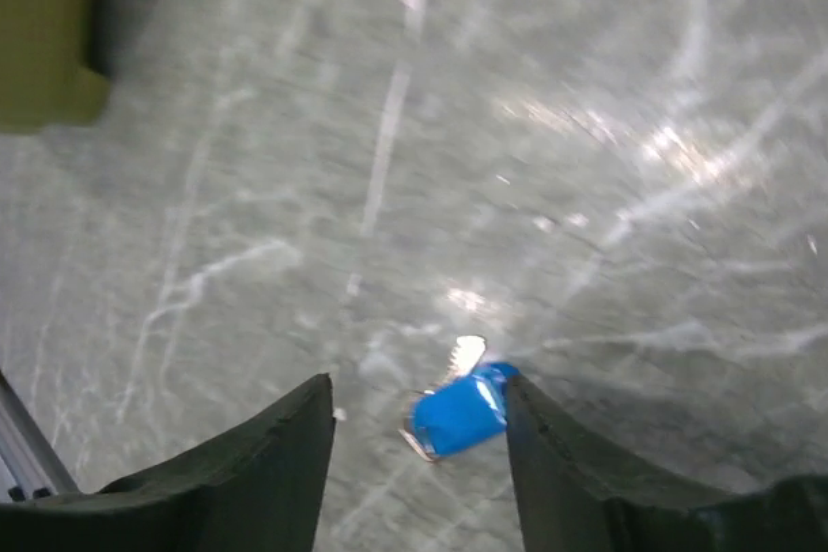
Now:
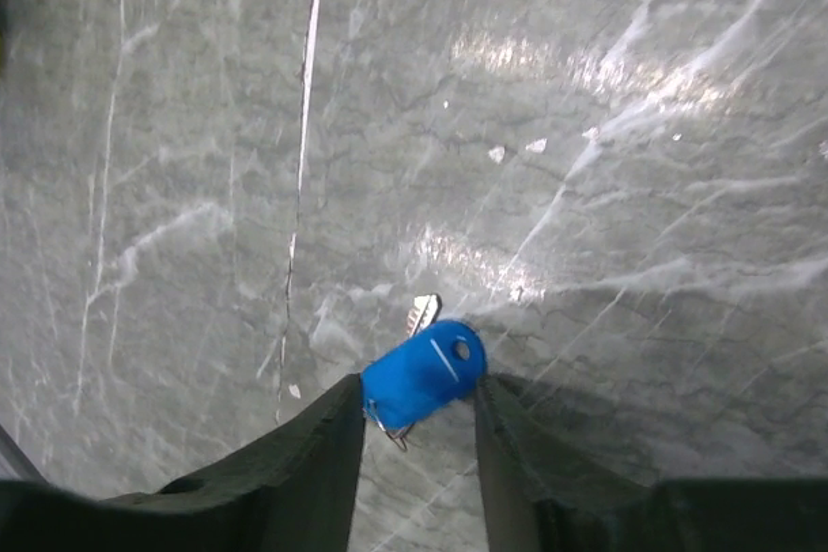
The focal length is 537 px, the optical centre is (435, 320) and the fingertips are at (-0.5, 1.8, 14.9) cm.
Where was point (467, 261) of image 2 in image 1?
[509, 310]
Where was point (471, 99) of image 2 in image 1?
[524, 177]
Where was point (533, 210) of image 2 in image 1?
[570, 272]
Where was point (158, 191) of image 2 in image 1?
[233, 226]
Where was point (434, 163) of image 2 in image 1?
[487, 226]
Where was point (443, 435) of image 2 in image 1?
[476, 462]
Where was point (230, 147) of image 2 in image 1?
[306, 195]
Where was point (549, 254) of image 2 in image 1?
[582, 310]
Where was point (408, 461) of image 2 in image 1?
[439, 484]
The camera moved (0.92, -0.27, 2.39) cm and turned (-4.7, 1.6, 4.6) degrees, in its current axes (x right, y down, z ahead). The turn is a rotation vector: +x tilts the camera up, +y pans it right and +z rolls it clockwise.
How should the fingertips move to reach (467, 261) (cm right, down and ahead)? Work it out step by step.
Match in image 1: (509, 310)
Lens distortion: small
Without the rotation = (509, 310) rotated by (4.7, -1.6, -4.6) degrees = (491, 261)
Shift in x = 491 - 467 = 24 px
Pixels from centre = 491 - 435 = 56 px
Depth = (focal length * move right - pixels from centre * move ahead) / shift = (537 * 0.92 - 56 * 2.39) / 24 = (494.04 - 133.84) / 24 = 360.2 / 24 = 15.0 cm
Right of the camera = (x - centre x) * depth / focal length = (467 - 435) * 15.0 / 537 = 0.9 cm
Down from the camera = (y - centre y) * depth / focal length = (261 - 320) * 15.0 / 537 = -1.6 cm
Offset = (right, down, depth) - fingertips = (0.9, -1.6, 15.0) - (-0.5, 1.8, 14.9) = (1.4, -3.4, 0.1) cm
Between the fingers? no
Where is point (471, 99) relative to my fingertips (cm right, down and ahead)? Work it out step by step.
Match in image 1: (524, 177)
Lens distortion: small
Without the rotation = (524, 177) rotated by (4.7, -1.6, -4.6) degrees = (497, 123)
Shift in x = 497 - 471 = 26 px
Pixels from centre = 497 - 435 = 62 px
Depth = (focal length * move right - pixels from centre * move ahead) / shift = (537 * 0.92 - 62 * 2.39) / 26 = (494.04 - 148.18) / 26 = 345.86 / 26 = 13.3 cm
Right of the camera = (x - centre x) * depth / focal length = (471 - 435) * 13.3 / 537 = 0.9 cm
Down from the camera = (y - centre y) * depth / focal length = (99 - 320) * 13.3 / 537 = -5.5 cm
Offset = (right, down, depth) - fingertips = (0.9, -5.5, 13.3) - (-0.5, 1.8, 14.9) = (1.4, -7.3, -1.6) cm
Between the fingers? no
